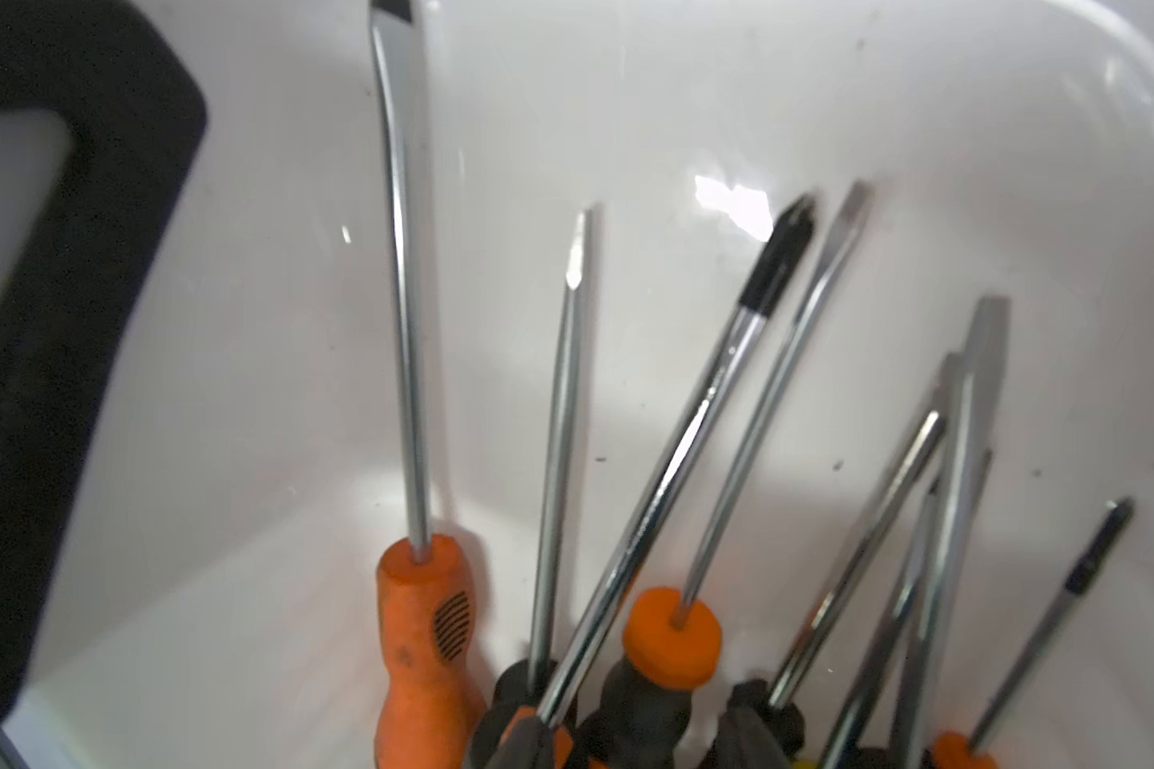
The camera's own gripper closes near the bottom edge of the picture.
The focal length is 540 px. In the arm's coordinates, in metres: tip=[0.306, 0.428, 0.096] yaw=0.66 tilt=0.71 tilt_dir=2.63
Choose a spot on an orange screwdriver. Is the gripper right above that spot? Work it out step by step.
Orange screwdriver: pixel (422, 658)
Going straight down, the gripper lands at: (663, 716)
Offset right in the picture ≈ -0.053 m
Offset up in the picture ≈ 0.010 m
Picture right, in the arm's axes = (cos(yaw), sin(yaw)) = (cos(0.66), sin(0.66)) = (0.790, 0.613)
Picture up, in the arm's axes = (-sin(yaw), cos(yaw)) = (-0.613, 0.790)
Move = offset right * picture right + offset up * picture up = -0.053 * (0.790, 0.613) + 0.010 * (-0.613, 0.790) = (-0.048, -0.025) m
New position = tip + move = (0.306, 0.428) + (-0.048, -0.025) = (0.258, 0.403) m
Length of the move = sqrt((-0.048)^2 + (-0.025)^2) = 0.054 m
Lined up (within 0.02 m)? 0.054 >= 0.02, so no
